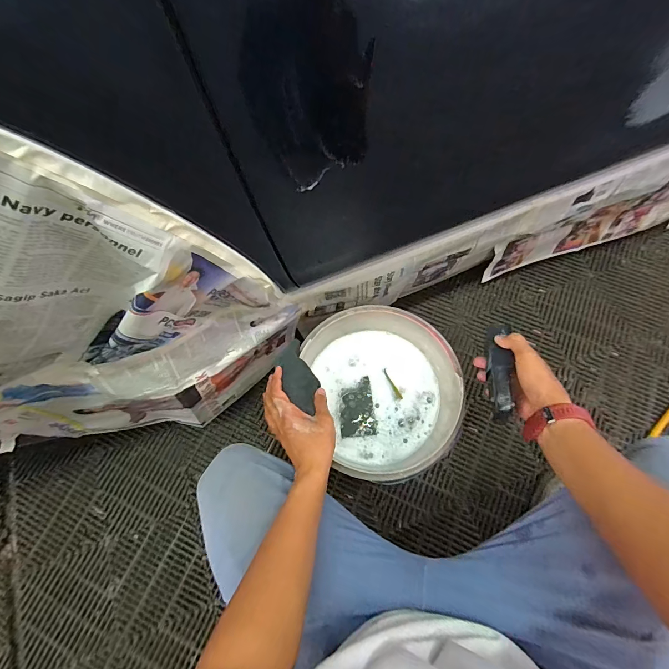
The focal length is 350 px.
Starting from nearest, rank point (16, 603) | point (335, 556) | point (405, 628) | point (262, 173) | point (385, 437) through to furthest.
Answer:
point (262, 173) → point (405, 628) → point (335, 556) → point (385, 437) → point (16, 603)

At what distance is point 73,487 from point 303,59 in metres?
1.025

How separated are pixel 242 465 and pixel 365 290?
15.19 inches

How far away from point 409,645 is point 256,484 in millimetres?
280

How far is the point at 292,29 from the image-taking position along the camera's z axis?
22.5 centimetres

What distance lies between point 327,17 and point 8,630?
1.213 meters

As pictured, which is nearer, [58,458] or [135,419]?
[135,419]

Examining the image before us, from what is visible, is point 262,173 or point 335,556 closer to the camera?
point 262,173

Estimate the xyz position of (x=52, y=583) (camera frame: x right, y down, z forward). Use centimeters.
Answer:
(-63.2, 56.0, 77.5)

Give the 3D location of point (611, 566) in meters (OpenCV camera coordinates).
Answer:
(0.308, 0.258, 0.385)

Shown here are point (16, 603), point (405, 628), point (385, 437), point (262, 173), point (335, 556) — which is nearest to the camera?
point (262, 173)

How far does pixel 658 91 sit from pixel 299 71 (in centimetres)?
47.9

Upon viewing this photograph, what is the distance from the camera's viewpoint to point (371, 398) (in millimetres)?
699

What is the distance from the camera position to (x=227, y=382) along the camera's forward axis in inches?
27.68

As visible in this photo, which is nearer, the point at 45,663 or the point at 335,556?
the point at 335,556

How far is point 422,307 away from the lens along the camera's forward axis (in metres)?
0.955

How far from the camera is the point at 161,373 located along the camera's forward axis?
539 mm

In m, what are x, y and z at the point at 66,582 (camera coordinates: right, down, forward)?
(-0.602, 0.558, 0.777)

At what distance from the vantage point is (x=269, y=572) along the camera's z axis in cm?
40.0

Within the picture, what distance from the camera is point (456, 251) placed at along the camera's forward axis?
685 mm

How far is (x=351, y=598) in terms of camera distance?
1.481ft

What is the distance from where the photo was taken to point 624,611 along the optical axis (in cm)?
36.8

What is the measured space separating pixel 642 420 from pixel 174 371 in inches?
42.12
